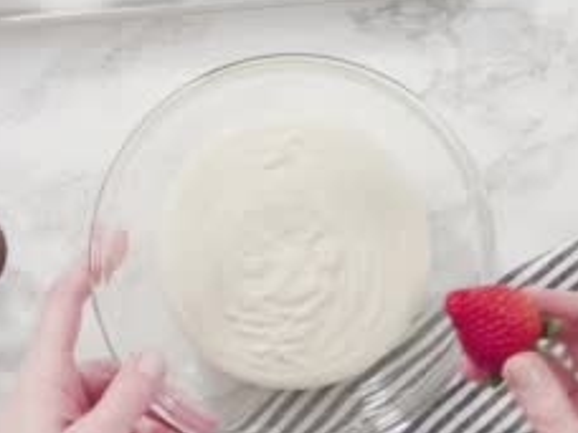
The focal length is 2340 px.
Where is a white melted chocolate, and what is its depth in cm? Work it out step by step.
Position in the image: (295, 254)
Edges: (160, 262), (427, 249)
Size in the image = √((427 − 160)² + (262 − 249)²) = 267 px
Actual size ≈ 11.9 cm
Distance from the camera = focal length × actual size ÷ size in the image = 2340 × 11.9 ÷ 267 = 104.3 cm
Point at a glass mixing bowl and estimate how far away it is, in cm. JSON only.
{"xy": [153, 208], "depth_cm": 107.7}
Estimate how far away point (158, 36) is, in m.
1.111
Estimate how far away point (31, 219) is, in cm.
112.1
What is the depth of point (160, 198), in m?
1.076
